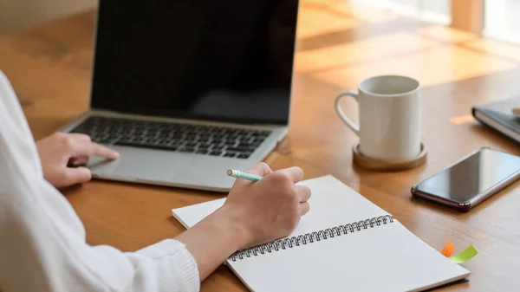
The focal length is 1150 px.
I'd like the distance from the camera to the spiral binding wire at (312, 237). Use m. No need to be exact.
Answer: approx. 1.3 metres
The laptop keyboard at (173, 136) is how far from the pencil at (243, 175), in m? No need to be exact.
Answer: approx. 0.3 metres
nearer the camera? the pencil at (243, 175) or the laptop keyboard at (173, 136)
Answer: the pencil
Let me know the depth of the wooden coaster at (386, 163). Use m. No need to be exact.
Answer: approx. 1.4 metres
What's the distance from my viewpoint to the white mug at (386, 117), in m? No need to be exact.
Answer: approx. 1.4 metres
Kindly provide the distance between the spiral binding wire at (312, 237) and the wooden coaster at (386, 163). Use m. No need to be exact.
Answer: approx. 0.2 metres
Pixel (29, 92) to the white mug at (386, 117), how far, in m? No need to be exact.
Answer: approx. 0.6 metres
